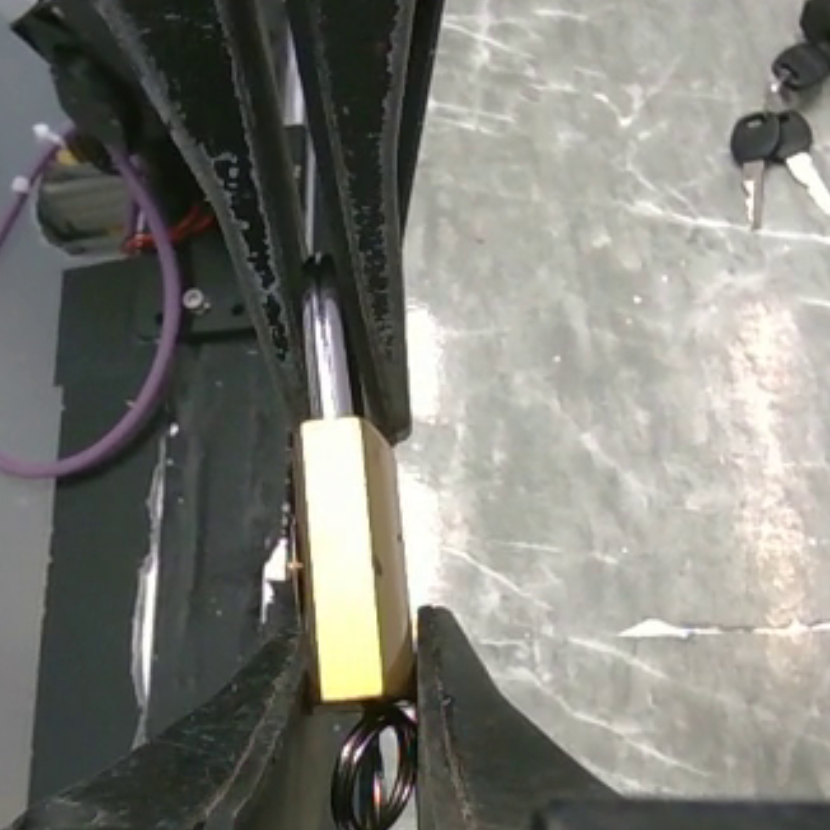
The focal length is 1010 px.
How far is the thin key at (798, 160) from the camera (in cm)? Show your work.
Actual size ≈ 4.3 cm
Endpoints: (783, 116), (813, 203)
Apparent size = √((813 − 783)² + (203 − 116)²) = 92 px
Distance from the camera = focal length × actual size / apparent size = 1010 × 4.3 / 92 = 47.2 cm
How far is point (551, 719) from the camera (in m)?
0.403
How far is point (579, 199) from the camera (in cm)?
46.7
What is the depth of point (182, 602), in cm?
45.1
